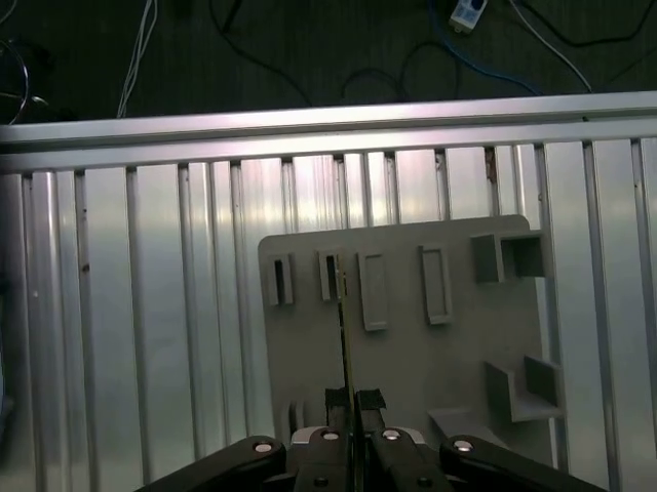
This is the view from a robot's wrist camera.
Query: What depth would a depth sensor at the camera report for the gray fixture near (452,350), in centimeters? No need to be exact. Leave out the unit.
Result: 30
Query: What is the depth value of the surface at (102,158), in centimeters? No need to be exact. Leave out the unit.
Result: 31
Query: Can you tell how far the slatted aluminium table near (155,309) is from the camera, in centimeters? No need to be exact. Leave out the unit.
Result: 31
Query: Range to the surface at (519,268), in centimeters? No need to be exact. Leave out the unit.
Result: 30
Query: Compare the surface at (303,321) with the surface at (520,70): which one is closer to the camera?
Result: surface at (303,321)
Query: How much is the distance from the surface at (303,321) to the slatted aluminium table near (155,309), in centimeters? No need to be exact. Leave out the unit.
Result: 11
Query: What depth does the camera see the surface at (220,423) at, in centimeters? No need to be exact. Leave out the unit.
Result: 31
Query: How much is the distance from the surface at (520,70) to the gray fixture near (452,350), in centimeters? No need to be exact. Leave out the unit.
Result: 115
